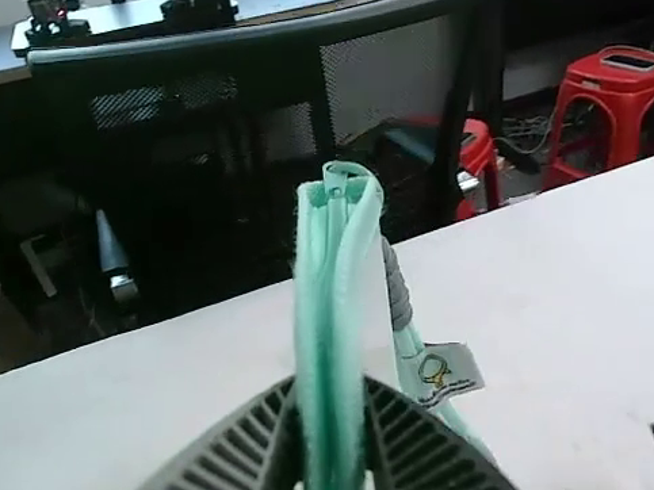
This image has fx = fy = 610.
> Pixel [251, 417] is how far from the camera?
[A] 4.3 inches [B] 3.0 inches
A
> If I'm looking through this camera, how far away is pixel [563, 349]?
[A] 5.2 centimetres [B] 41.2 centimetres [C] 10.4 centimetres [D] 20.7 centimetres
B
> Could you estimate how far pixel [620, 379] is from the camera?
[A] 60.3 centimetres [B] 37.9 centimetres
B
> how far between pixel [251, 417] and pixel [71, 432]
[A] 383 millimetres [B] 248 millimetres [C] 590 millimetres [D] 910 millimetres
A
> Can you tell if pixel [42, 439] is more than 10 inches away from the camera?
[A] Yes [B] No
A
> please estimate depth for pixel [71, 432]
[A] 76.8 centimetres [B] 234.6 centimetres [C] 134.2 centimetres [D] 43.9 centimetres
D
